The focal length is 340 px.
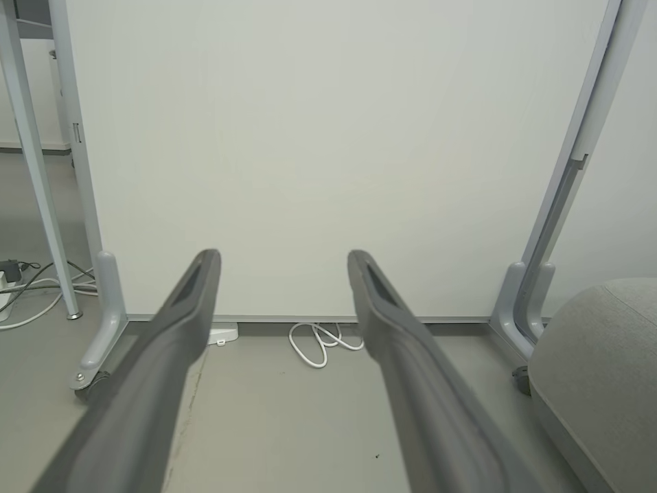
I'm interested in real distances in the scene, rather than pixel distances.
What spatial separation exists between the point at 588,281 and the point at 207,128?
995 mm

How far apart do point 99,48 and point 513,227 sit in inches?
36.21

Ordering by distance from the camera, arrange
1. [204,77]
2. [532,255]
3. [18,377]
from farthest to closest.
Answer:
1. [532,255]
2. [18,377]
3. [204,77]

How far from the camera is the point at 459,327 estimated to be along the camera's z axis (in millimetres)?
996

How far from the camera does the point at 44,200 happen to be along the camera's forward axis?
2.428ft

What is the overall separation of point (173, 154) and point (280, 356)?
51.9 cm

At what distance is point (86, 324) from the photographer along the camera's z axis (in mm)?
828

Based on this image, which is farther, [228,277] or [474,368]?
[474,368]

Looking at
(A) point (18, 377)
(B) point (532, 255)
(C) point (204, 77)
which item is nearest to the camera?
(C) point (204, 77)

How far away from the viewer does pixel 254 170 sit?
0.66 meters

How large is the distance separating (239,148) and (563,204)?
73.2 centimetres

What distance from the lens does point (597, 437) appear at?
52.4 centimetres

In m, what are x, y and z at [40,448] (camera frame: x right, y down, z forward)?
(-0.507, 0.359, 0.537)

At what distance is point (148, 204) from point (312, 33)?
456 millimetres

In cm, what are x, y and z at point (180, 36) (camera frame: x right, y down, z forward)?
(-25.4, -36.4, 54.0)

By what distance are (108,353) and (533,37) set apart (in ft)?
3.44

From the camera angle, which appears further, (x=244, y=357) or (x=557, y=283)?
(x=557, y=283)

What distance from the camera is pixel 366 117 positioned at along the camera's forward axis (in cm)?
64.9

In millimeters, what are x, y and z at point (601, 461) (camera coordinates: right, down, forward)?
(396, 312, 513)

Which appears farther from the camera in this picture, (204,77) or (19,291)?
(19,291)

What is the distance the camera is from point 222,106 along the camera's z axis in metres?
0.60

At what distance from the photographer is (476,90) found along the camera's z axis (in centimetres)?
65.9

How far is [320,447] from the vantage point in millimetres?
624
